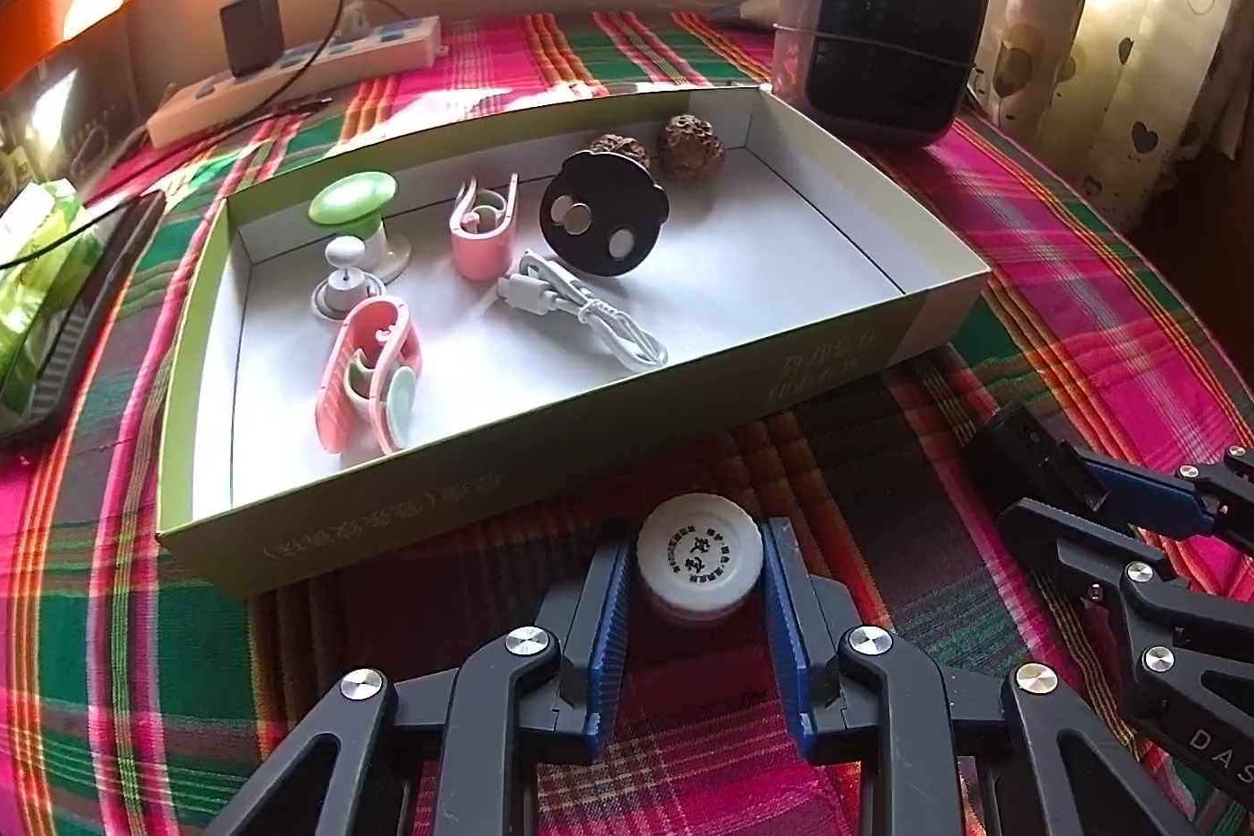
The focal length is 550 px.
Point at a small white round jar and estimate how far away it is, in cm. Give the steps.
Pixel: (700, 551)
Endpoints: (692, 492), (708, 623)
Span in the image = √((708 − 692)² + (623 − 492)²) = 132 px
Real span ≈ 2.8 cm
Distance = focal length × real span ÷ span in the image = 550 × 2.8 ÷ 132 = 11.7 cm
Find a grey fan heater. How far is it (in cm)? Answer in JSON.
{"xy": [876, 25], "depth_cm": 22.9}
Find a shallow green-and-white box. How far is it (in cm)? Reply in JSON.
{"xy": [552, 439], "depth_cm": 11.2}
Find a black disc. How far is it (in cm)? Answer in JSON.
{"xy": [603, 225], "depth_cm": 17.6}
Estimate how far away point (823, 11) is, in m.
0.225
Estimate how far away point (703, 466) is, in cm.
14.5
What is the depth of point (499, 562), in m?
0.121
